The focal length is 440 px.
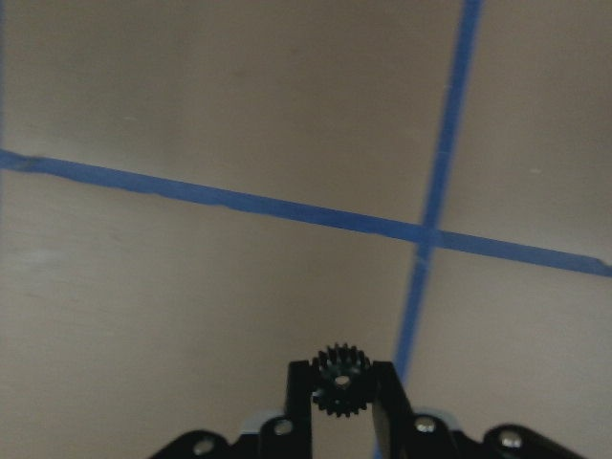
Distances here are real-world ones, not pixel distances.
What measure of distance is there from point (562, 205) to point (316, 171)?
14.3 cm

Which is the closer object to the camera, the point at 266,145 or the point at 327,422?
the point at 327,422

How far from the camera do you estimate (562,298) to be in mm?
265

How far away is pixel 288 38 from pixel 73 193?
0.465 ft

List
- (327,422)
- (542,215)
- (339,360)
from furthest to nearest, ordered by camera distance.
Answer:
(542,215)
(339,360)
(327,422)

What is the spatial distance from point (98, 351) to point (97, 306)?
28mm

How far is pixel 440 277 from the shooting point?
0.850 feet

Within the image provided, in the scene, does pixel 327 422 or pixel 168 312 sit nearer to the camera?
pixel 327 422

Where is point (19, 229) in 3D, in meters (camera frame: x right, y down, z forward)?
(-0.158, 0.000, 0.243)

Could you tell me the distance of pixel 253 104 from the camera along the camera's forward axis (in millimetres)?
236

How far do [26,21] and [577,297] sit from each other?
340 mm

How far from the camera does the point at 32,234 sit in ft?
0.800

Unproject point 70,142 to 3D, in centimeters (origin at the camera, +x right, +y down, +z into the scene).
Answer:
(-12.6, -4.6, 23.6)

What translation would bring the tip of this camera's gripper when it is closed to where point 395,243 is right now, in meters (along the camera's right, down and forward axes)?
(0.038, -0.050, 0.094)

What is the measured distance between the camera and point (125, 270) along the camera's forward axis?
0.250 meters

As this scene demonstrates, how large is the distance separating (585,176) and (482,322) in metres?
0.102

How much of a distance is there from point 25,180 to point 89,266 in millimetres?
57

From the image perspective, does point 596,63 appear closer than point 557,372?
Yes

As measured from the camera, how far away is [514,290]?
26.3 cm

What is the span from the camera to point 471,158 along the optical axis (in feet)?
0.810

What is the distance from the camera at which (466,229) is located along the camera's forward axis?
254 millimetres

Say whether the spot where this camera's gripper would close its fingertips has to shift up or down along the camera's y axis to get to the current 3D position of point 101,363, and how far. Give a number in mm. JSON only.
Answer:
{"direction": "down", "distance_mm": 21}

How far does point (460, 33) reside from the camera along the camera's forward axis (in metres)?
0.234

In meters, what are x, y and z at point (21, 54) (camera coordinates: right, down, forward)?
(-0.147, -0.090, 0.226)

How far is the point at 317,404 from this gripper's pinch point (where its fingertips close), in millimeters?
30

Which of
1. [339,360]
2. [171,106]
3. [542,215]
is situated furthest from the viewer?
[542,215]

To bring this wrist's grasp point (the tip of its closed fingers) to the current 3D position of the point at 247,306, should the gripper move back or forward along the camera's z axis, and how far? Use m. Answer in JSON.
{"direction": "forward", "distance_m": 0.097}
